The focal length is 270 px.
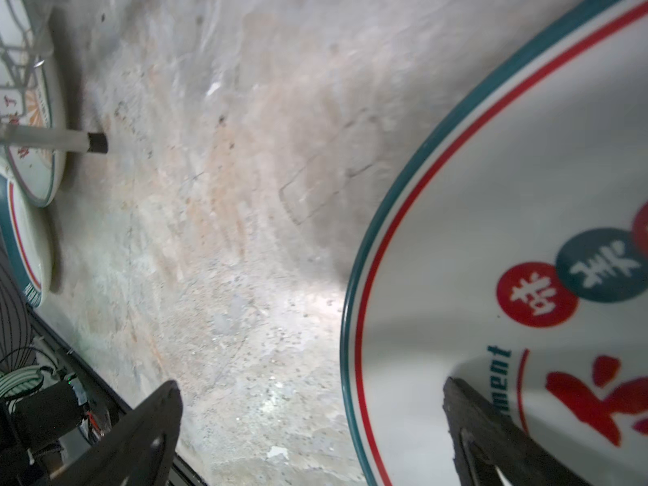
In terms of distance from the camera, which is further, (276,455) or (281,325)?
(276,455)

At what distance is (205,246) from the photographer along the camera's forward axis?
0.171 m

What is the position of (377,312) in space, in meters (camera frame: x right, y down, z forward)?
(0.018, 0.022, 0.096)

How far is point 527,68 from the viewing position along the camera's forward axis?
6.6 centimetres

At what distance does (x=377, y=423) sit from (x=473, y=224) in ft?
0.240

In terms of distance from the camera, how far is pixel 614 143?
66 millimetres

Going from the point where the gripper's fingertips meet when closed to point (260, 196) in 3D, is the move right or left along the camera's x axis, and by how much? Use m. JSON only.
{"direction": "left", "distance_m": 0.027}

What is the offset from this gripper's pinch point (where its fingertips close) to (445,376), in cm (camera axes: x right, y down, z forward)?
(4.6, -0.7, 0.0)

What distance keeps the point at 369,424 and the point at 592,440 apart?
0.062 m

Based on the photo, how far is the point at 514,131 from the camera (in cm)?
7.1

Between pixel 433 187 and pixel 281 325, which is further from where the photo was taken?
pixel 281 325

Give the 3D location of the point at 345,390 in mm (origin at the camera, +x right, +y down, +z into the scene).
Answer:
(8, 51, 102)

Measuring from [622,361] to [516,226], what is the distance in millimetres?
41

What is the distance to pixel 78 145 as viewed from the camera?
0.204 m

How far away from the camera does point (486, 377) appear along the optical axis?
0.090m

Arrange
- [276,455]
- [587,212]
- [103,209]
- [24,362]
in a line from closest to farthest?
[587,212] → [276,455] → [103,209] → [24,362]

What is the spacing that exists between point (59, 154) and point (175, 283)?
0.522 ft

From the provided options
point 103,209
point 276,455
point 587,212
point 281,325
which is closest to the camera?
point 587,212

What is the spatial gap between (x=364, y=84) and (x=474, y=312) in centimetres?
8.3

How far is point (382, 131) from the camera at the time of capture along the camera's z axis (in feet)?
0.334

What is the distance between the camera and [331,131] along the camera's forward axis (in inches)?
4.41

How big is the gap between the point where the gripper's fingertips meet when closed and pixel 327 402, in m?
0.053

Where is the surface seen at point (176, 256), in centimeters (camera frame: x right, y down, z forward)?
(-10.6, 0.9, 19.2)

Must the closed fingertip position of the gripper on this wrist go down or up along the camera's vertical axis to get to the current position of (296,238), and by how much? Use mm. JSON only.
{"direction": "up", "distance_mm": 51}

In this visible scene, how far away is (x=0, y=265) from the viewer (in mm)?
489

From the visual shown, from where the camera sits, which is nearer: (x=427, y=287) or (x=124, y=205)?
(x=427, y=287)

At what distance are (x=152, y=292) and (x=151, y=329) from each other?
0.123 ft
